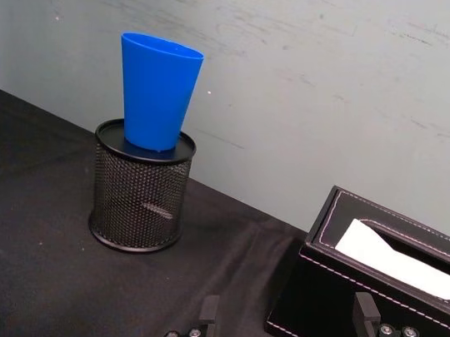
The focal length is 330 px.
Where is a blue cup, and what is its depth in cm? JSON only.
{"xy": [161, 67], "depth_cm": 23.6}
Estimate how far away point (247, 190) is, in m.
0.779
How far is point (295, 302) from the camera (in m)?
0.249
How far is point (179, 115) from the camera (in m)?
0.271
